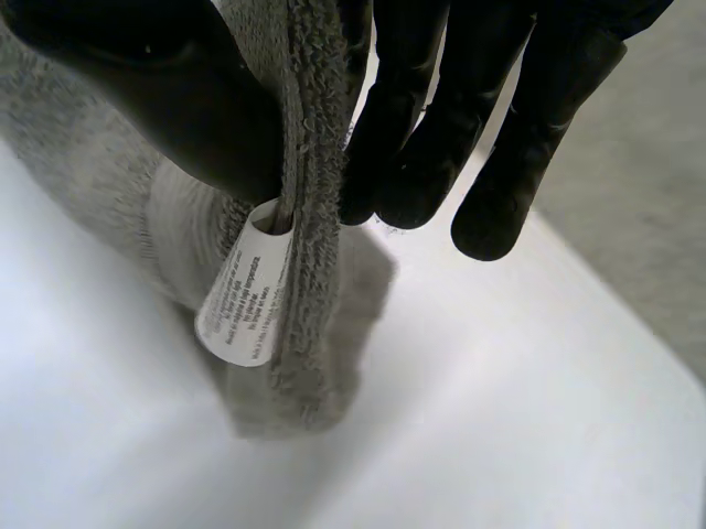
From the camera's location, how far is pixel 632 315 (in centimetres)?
62.3

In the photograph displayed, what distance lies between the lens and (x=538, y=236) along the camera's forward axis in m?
0.634

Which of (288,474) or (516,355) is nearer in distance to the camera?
(288,474)

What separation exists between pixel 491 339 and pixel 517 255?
179 mm

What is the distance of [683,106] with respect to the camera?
1.743ft

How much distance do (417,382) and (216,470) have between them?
0.168 meters

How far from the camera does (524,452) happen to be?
35.6cm

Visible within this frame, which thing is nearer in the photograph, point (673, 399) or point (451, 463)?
point (451, 463)

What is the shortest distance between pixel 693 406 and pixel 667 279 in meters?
0.166

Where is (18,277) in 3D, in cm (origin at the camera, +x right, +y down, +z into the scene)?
(-19.5, 1.0, 25.3)

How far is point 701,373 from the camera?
59.5 centimetres

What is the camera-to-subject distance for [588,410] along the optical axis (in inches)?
17.09

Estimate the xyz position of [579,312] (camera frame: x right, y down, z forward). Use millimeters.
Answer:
(295, 66, 552)

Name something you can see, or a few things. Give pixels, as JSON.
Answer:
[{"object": "white label", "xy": [242, 298]}]

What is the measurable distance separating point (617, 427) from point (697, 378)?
26.3 cm

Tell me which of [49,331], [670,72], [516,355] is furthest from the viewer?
[670,72]

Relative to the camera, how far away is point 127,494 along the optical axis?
0.215m

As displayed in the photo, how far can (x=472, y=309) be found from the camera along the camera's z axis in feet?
1.457
